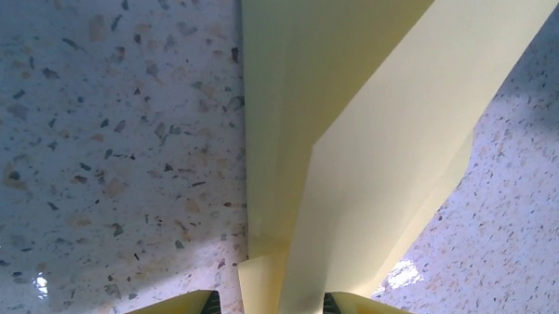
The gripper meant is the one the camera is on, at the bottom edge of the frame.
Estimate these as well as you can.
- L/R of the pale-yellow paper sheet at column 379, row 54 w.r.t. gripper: Right
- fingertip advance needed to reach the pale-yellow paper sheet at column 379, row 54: 0.2in
